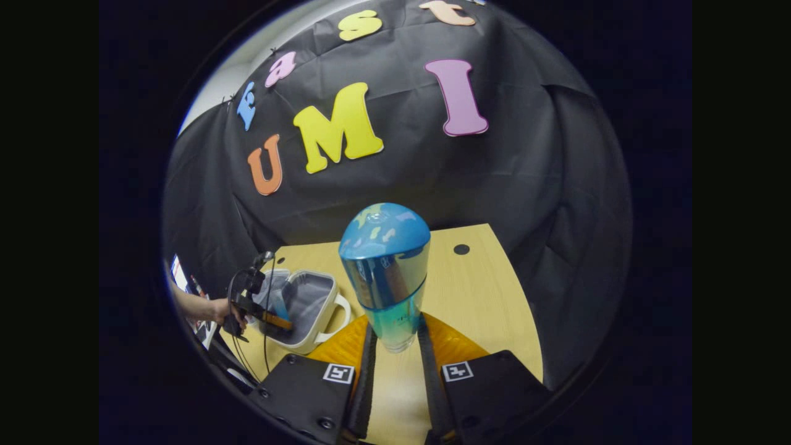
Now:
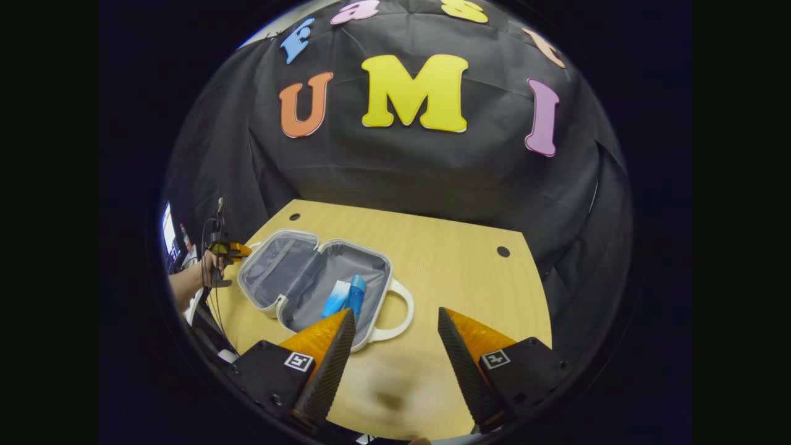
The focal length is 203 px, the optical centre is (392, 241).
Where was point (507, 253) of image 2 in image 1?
[466, 250]
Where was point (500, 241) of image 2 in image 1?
[457, 239]
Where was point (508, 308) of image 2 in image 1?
[468, 306]
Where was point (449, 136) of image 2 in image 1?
[373, 158]
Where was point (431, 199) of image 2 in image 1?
hidden
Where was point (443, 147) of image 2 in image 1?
[374, 170]
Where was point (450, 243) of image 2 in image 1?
hidden
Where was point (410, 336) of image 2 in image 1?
hidden
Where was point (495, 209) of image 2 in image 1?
[449, 210]
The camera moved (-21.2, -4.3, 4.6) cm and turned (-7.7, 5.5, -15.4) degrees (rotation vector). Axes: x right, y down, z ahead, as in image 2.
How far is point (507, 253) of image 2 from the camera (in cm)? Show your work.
Match in image 1: (466, 250)
Lens distortion: too large to triangulate
Depth by eye: about 61.5 cm
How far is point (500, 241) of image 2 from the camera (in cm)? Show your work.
Match in image 1: (457, 239)
Lens distortion: too large to triangulate
Depth by eye: about 67.0 cm
